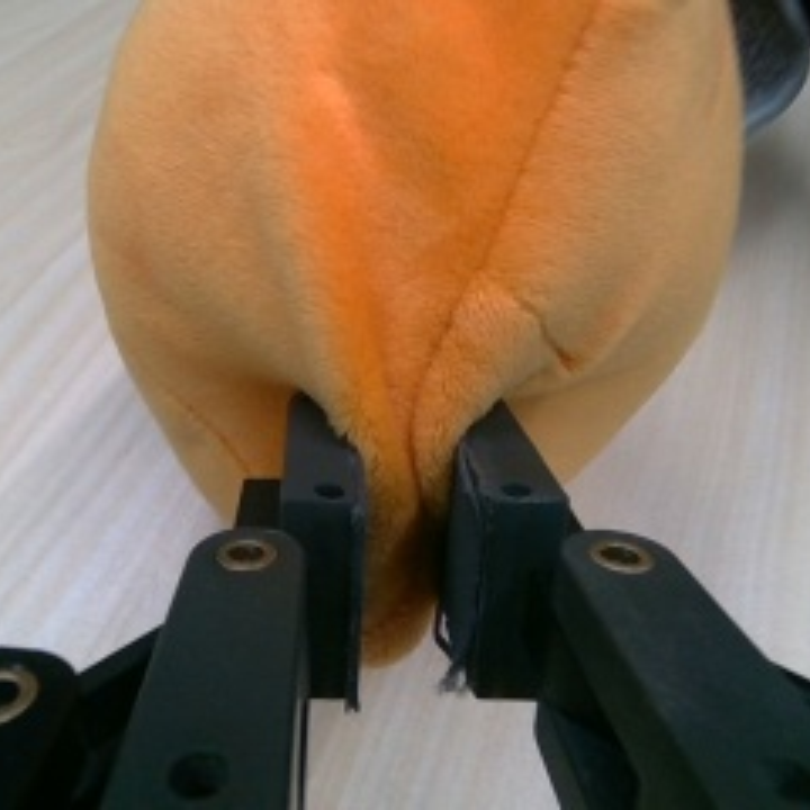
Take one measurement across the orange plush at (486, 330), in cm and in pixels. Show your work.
Actual size ≈ 8.6 cm
Opposite edges: (116, 330), (693, 330)
Size in pixels = 693 - 116 = 577 px
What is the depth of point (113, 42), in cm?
35.5
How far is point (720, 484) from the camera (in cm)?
19.8
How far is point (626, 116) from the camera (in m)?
0.09
